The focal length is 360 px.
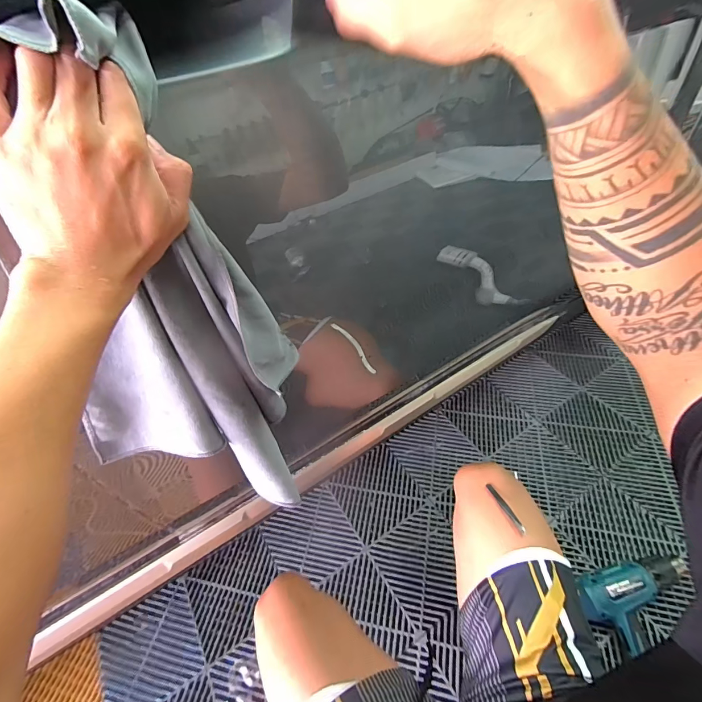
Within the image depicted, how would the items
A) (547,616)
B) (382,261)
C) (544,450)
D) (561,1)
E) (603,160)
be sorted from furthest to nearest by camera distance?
(382,261)
(544,450)
(547,616)
(603,160)
(561,1)

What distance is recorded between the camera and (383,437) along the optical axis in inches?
29.89

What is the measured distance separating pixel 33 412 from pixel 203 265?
0.138 metres

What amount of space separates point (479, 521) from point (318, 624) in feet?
0.977

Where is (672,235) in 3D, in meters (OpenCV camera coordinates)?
(0.164, -0.059, 0.186)

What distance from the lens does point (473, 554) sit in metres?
0.573

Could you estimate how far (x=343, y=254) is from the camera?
1.627m

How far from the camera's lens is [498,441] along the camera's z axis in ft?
3.501

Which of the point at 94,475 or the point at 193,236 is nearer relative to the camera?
the point at 193,236

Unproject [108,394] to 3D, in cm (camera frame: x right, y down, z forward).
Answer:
(-19.9, 3.6, 29.8)

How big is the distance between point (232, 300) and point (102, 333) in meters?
0.094

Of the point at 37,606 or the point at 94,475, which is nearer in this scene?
the point at 37,606

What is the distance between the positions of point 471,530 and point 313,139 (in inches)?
24.89

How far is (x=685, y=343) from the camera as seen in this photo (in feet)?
0.708

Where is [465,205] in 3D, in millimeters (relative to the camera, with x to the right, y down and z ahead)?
(463, -590, 1468)

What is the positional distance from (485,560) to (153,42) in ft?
2.472

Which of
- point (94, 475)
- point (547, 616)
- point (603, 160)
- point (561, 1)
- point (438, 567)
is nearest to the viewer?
point (561, 1)

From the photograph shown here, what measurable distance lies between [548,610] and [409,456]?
0.582 m

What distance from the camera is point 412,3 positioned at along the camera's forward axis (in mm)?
144

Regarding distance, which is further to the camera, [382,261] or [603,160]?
[382,261]

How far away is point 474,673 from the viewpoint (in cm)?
50.3

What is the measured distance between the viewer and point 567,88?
0.155m

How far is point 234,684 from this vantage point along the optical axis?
74.9cm
